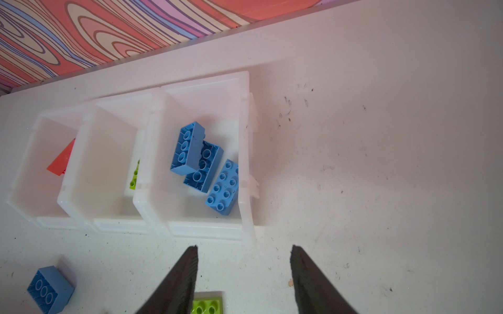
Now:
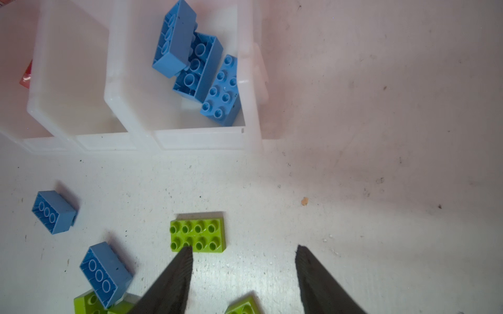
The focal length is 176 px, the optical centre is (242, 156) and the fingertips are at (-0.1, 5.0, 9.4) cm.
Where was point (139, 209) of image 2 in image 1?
[141, 287]
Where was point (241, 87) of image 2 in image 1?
[240, 205]
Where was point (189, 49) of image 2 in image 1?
[199, 156]
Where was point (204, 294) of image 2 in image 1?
out of view
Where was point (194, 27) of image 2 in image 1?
[203, 137]
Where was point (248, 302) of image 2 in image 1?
out of view
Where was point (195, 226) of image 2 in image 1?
[196, 307]
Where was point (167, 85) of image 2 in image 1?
[179, 181]
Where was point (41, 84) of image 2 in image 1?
[74, 180]
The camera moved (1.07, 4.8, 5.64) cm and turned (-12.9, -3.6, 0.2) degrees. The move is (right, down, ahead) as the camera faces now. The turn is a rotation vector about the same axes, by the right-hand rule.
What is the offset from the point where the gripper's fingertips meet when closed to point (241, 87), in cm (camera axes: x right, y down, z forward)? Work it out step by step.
Match in image 1: (240, 205)
Lens distortion: small, but non-square pixels can throw off triangulation
Estimated depth ≈ 11.5 cm
Right of the camera ≈ 0.0 cm
Down from the camera ≈ -4.2 cm
From the fingertips = (right, down, depth) - fingertips = (0.0, -4.2, 11.5) - (-0.1, 5.0, 9.4) = (0.1, -9.2, 2.1) cm
Is that point where the fingertips would close? no
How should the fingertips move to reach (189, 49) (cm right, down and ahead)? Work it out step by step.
Match in image 1: (199, 156)
Lens distortion: small, but non-square pixels can throw off triangulation
Estimated depth ≈ 17.3 cm
Right of the camera ≈ -5.2 cm
Down from the camera ≈ -9.8 cm
From the fingertips = (right, down, depth) - fingertips = (-5.2, -9.8, 17.3) - (-0.1, 5.0, 9.4) = (-5.1, -14.8, 7.9) cm
Is that point where the fingertips would close? no
